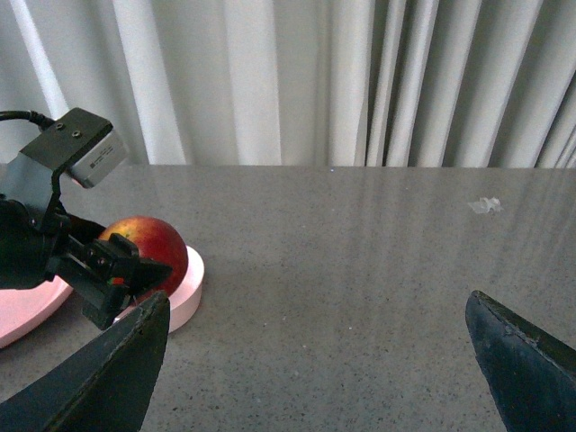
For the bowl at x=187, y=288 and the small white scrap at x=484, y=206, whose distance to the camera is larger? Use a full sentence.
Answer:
Of the pair the bowl at x=187, y=288 and the small white scrap at x=484, y=206, the one farther out is the small white scrap.
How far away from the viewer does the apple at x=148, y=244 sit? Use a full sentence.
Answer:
Along the camera's viewing axis, the apple at x=148, y=244 is 30.5cm out.
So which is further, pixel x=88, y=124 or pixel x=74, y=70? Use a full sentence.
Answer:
Comparing how far pixel x=88, y=124 and pixel x=74, y=70 are from the camera, the farther is pixel x=74, y=70.
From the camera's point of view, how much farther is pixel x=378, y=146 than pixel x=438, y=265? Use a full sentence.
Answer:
Along the viewing axis, pixel x=378, y=146 lies beyond pixel x=438, y=265 by 22.0cm.
